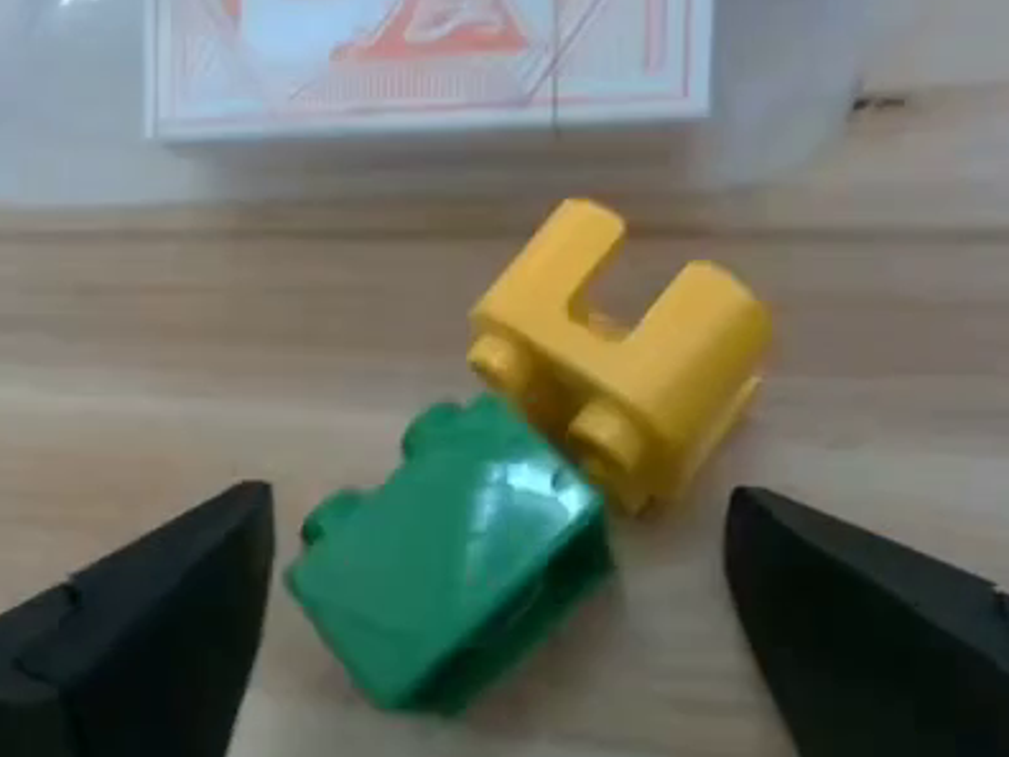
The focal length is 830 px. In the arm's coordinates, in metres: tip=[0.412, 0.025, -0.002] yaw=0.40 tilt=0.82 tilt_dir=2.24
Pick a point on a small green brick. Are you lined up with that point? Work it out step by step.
Small green brick: at (452, 554)
Spot straight below the gripper: (505, 516)
Offset right in the image ≈ -0.003 m
Offset up in the image ≈ -0.009 m
Image right, in the arm's axes = (cos(yaw), sin(yaw)) = (cos(0.40), sin(0.40)) = (0.921, 0.389)
Image up, in the arm's axes = (-sin(yaw), cos(yaw)) = (-0.389, 0.921)
Move = offset right * image right + offset up * image up = -0.003 * (0.921, 0.389) + (-0.009) * (-0.389, 0.921) = (0.001, -0.009) m
New position = tip + move = (0.412, 0.025) + (0.001, -0.009) = (0.413, 0.016) m
Distance to move = sqrt(0.001^2 + (-0.009)^2) = 0.009 m
Lined up (within 0.02 m)? 0.009 < 0.02, so yes
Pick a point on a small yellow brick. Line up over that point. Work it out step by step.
Small yellow brick: at (633, 360)
Spot straight below the gripper: (505, 516)
Offset right in the image ≈ 0.018 m
Offset up in the image ≈ 0.012 m
Image right, in the arm's axes = (cos(yaw), sin(yaw)) = (cos(0.40), sin(0.40)) = (0.921, 0.389)
Image up, in the arm's axes = (-sin(yaw), cos(yaw)) = (-0.389, 0.921)
Move = offset right * image right + offset up * image up = 0.018 * (0.921, 0.389) + 0.012 * (-0.389, 0.921) = (0.012, 0.018) m
New position = tip + move = (0.412, 0.025) + (0.012, 0.018) = (0.424, 0.043) m
Distance to move = sqrt(0.012^2 + 0.018^2) = 0.022 m
Already lined up (within 0.02 m)? 0.022 >= 0.02, so no
